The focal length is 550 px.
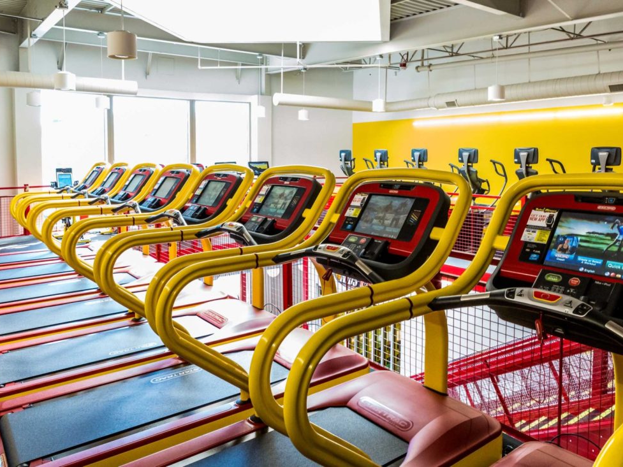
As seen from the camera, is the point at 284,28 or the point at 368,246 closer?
the point at 368,246

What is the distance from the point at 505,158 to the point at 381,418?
10722 mm

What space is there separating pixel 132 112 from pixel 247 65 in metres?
3.20

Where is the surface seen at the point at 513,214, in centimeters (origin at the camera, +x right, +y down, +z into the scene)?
(224, -21, 606)

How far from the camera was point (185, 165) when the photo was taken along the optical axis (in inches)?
203

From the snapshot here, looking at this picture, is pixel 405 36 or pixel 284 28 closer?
pixel 284 28

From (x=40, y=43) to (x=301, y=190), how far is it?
9693 millimetres

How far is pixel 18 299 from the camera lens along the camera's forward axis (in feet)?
15.5

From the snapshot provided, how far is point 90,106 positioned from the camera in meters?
11.9

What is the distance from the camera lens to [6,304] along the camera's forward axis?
4.55 meters

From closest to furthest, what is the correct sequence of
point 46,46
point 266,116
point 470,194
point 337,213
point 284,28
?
point 470,194 → point 337,213 → point 284,28 → point 46,46 → point 266,116

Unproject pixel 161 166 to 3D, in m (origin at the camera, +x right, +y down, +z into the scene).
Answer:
(-1.67, -0.74, 6.09)

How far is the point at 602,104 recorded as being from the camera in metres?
10.3

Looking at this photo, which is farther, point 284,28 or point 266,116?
point 266,116

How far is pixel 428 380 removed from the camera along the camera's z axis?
8.35 feet

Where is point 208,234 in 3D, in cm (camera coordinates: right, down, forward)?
(-63, 1, 334)

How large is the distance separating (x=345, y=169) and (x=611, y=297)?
10045 mm

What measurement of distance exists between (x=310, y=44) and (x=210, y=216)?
309 inches

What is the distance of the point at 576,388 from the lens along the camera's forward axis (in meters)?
4.05

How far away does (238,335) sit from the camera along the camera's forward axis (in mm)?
3599

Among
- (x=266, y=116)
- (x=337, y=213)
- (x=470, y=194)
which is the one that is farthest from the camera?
(x=266, y=116)

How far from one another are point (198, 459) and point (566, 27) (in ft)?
35.7

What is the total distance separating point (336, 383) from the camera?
2.95m
